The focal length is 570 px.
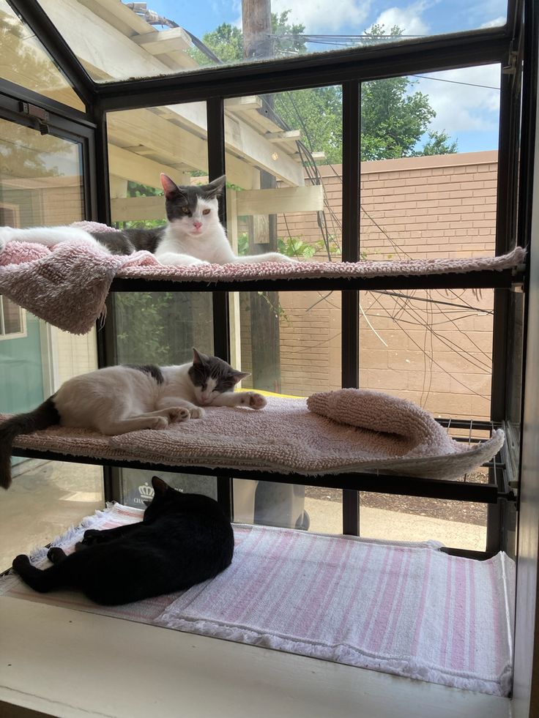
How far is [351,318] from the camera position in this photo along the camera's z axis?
1819 millimetres

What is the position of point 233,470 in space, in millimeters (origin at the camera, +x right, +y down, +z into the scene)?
(-74, 233, 1189)

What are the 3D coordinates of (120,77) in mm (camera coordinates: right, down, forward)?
(-506, -957, 1931)

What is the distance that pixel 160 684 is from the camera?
1.20 m

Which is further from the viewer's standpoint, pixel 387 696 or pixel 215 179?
pixel 215 179

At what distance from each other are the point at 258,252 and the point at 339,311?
0.37 metres

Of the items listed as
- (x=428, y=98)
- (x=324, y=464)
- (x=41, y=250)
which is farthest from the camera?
(x=428, y=98)

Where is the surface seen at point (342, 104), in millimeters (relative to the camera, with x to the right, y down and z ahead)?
(224, -783, 1748)

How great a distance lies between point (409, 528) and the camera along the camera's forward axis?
1.87m

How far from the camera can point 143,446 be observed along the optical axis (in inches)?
48.2

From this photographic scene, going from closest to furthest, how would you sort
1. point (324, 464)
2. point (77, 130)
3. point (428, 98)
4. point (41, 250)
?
point (324, 464), point (41, 250), point (428, 98), point (77, 130)

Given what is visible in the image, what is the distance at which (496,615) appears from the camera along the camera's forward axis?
4.75 feet

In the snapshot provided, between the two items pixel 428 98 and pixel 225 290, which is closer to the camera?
pixel 225 290

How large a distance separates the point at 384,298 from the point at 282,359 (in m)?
0.41

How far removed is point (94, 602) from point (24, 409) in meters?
0.69

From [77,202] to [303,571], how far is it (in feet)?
4.82

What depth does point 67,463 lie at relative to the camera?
2051mm

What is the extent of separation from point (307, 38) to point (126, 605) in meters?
1.66

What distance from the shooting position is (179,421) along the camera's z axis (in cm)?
144

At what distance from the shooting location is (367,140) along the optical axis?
1.74 meters

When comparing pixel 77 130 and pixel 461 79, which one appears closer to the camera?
pixel 461 79

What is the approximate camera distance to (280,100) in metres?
1.83

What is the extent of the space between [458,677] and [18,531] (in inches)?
55.0
